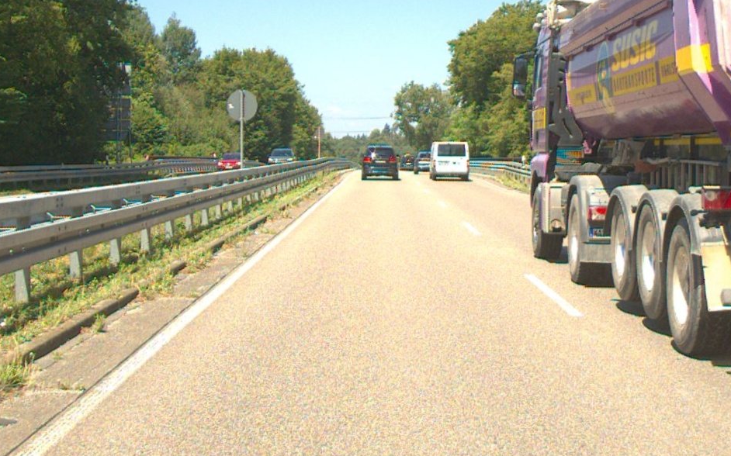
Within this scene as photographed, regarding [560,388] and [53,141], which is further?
[53,141]

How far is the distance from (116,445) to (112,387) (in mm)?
1573

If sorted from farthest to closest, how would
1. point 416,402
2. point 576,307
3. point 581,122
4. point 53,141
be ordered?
1. point 53,141
2. point 581,122
3. point 576,307
4. point 416,402

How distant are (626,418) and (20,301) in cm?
626

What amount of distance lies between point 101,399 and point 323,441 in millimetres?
1693

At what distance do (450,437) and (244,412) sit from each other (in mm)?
1322

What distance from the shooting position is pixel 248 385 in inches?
325

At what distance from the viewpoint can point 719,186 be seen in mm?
10686

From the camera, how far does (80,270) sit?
1355 centimetres

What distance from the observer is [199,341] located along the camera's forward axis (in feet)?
33.4

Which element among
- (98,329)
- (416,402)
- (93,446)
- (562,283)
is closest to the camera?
(93,446)

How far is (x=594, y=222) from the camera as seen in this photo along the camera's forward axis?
46.5ft

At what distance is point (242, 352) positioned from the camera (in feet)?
31.4

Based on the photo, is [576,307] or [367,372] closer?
[367,372]

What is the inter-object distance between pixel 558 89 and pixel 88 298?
7808 mm

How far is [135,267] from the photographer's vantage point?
14.9m

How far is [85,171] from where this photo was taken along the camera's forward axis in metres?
57.4

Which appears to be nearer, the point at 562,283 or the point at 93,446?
the point at 93,446

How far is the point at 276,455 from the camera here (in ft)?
21.2

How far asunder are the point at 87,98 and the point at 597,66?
4972 centimetres

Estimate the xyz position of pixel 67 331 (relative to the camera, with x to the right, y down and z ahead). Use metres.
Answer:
(-2.32, 0.77, 9.89)

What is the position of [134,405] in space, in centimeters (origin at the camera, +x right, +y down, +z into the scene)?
(-138, 101, 762)

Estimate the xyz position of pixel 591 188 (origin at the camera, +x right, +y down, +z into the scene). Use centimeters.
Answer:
(262, -43, 1449)
